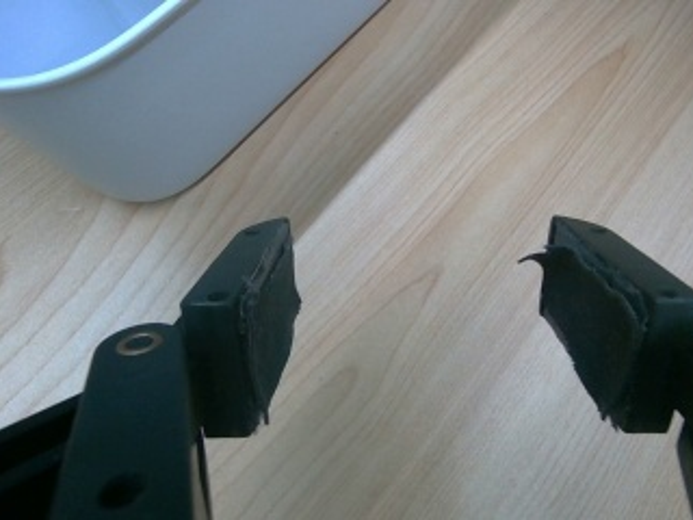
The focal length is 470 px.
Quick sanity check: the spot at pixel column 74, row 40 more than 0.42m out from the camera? no
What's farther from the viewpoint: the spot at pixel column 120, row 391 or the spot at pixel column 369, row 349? the spot at pixel column 369, row 349
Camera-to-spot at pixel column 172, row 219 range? about 0.187m
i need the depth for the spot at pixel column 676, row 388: about 0.074m
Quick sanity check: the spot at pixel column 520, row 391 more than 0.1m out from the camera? yes
